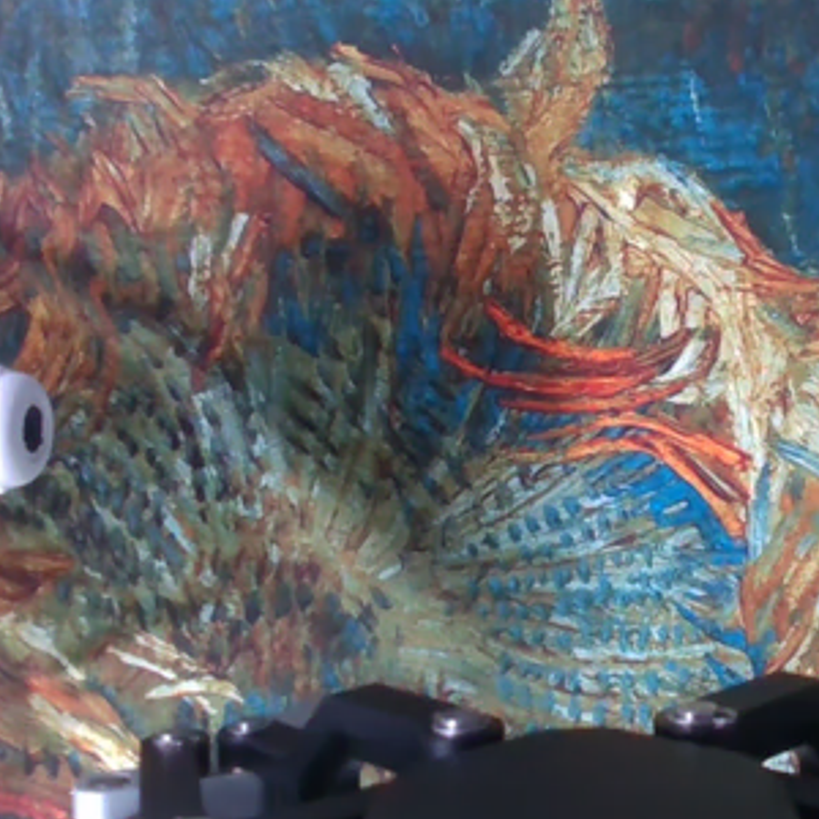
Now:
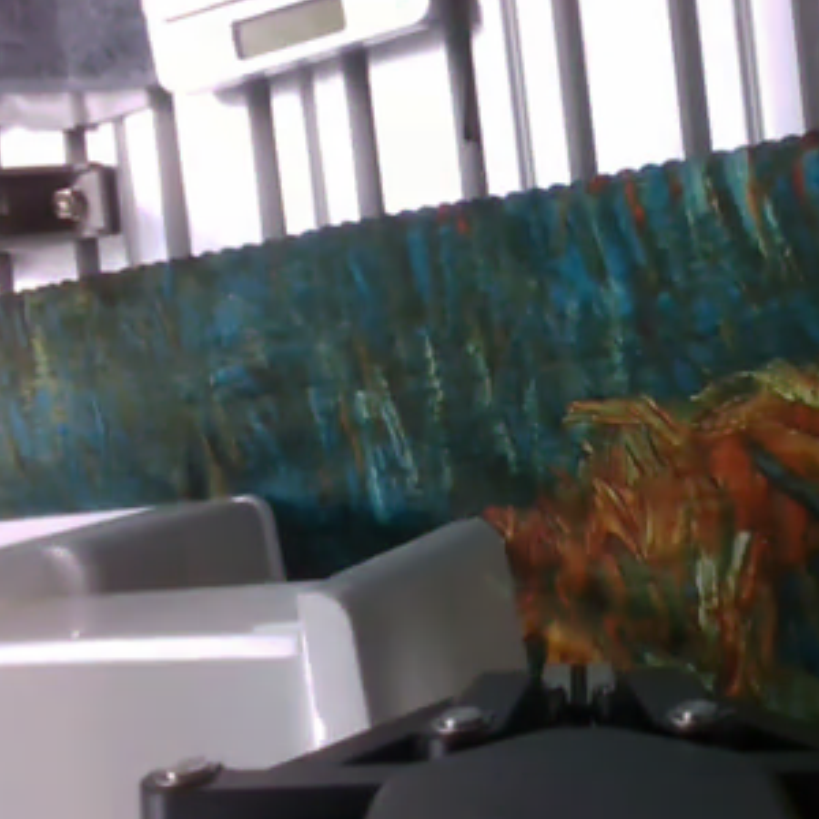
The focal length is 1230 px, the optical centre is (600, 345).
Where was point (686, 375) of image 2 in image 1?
[198, 59]
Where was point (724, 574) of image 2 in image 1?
[220, 251]
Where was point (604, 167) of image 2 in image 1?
out of view
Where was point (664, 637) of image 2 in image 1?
[151, 303]
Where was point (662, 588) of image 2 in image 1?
[153, 258]
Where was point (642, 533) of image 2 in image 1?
[140, 208]
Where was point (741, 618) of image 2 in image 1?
[231, 290]
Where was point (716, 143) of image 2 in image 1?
out of view
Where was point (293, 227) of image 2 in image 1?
out of view
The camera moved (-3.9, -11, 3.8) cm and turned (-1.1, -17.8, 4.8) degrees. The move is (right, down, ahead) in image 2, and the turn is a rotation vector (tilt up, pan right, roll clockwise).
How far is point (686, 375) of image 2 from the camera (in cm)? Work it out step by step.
In image 1: (198, 59)
Lens distortion: small
With the camera's turn undone = (198, 59) rotated by (1.1, 17.8, -4.8) degrees = (570, 67)
Parallax in y = 67 - 375 = -308 px
Pixels from centre = 67 - 345 = -278 px
Depth = (focal length · move down - pixels from centre · move ahead) / parallax = (1230 · (-11) - (-278) · 3.8) / (-308) = (-13530 - (-1056.4)) / (-308) = -12473.6 / (-308) = 40.5 cm
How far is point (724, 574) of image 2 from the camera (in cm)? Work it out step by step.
In image 1: (220, 251)
Lens distortion: small
With the camera's turn undone = (220, 251) rotated by (1.1, 17.8, -4.8) degrees = (606, 247)
Parallax in y = 247 - 574 = -327 px
Pixels from centre = 247 - 345 = -98 px
Depth = (focal length · move down - pixels from centre · move ahead) / parallax = (1230 · (-11) - (-98) · 3.8) / (-327) = (-13530 - (-372.4)) / (-327) = -13157.6 / (-327) = 40.2 cm
